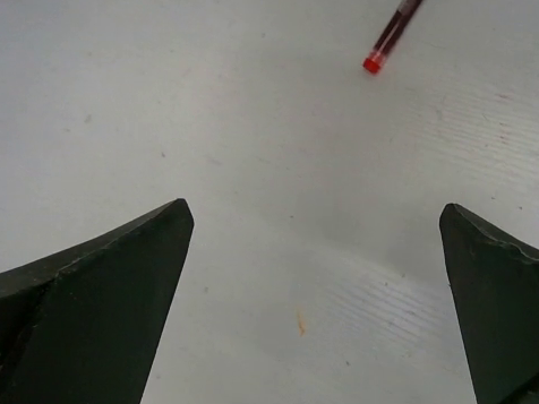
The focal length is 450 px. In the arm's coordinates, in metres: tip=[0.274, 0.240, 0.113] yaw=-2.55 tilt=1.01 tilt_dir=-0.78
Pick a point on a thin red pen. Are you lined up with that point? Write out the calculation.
Thin red pen: at (386, 40)
Where the gripper would land if lowered vertically: (375, 211)
Error right in the image ≈ 0.009 m
Error up in the image ≈ 0.093 m
Image right, in the arm's axes = (cos(yaw), sin(yaw)) = (cos(-2.55), sin(-2.55)) = (-0.830, -0.558)
Image up, in the arm's axes = (-sin(yaw), cos(yaw)) = (0.558, -0.830)
Move = error right × image right + error up × image up = 0.009 × (-0.830, -0.558) + 0.093 × (0.558, -0.830) = (0.044, -0.082) m
New position = tip + move = (0.274, 0.240) + (0.044, -0.082) = (0.318, 0.158) m
Length of the move = √(0.044² + (-0.082)²) = 0.093 m
Lined up (within 0.02 m)? 0.093 ≥ 0.02, so no
